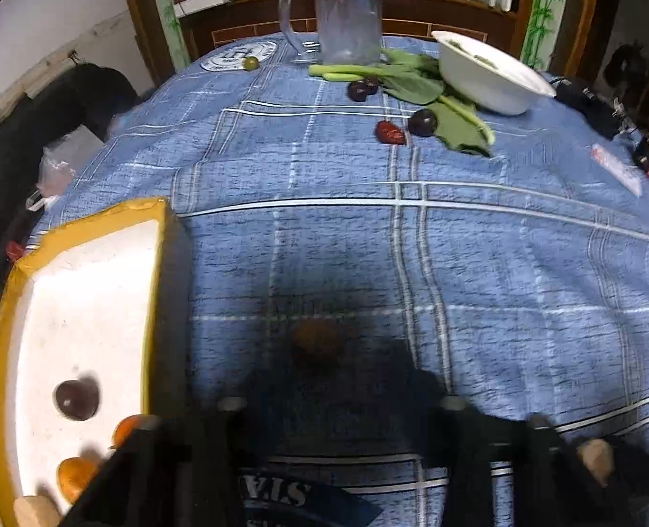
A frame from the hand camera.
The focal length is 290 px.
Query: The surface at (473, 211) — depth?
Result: ~16.5 cm
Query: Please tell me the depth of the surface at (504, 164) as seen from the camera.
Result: ~18.9 cm
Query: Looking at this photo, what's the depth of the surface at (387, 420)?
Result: ~11.3 cm
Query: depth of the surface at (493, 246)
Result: ~15.5 cm
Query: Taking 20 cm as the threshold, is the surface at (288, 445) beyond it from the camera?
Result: No
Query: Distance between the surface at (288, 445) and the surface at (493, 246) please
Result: ~15.6 cm
